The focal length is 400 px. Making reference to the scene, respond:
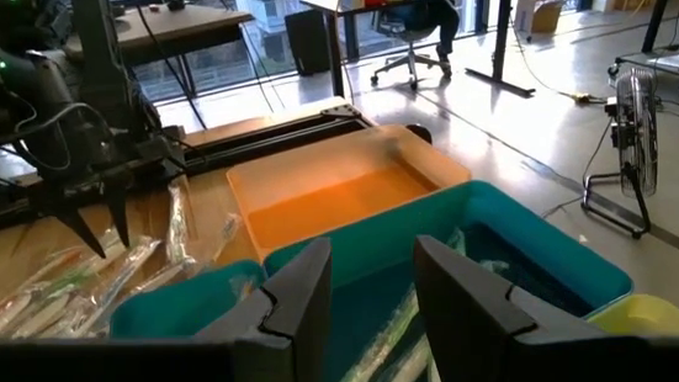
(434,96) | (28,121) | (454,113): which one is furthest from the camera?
(434,96)

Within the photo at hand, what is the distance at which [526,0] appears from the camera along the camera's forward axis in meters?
3.855

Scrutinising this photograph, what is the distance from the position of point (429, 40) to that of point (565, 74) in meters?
1.209

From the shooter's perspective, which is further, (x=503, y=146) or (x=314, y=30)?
(x=314, y=30)

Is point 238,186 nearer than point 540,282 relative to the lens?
No

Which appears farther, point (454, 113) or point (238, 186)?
point (454, 113)

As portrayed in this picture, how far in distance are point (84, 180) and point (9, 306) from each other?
6.74 inches

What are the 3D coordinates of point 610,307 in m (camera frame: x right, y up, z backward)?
(0.191, -0.082, -0.280)

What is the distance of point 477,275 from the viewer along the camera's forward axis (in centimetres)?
7.9

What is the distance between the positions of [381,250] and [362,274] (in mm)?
31

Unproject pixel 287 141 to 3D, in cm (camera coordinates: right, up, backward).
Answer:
(-8.9, 8.6, -68.3)

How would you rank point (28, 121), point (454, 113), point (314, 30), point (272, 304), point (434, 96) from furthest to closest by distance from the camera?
point (314, 30)
point (434, 96)
point (454, 113)
point (28, 121)
point (272, 304)

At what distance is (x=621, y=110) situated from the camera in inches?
62.39

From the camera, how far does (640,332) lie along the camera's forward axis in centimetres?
29.3

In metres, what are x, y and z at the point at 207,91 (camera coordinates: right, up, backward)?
(-1.180, 0.889, -3.546)

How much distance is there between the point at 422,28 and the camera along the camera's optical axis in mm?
2840

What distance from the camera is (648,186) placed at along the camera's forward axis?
60.05 inches

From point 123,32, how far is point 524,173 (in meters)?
1.857

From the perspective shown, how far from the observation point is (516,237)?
40.1 centimetres

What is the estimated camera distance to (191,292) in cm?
34.1

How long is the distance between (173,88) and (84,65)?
127.77 inches

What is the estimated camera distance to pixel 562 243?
1.154 ft
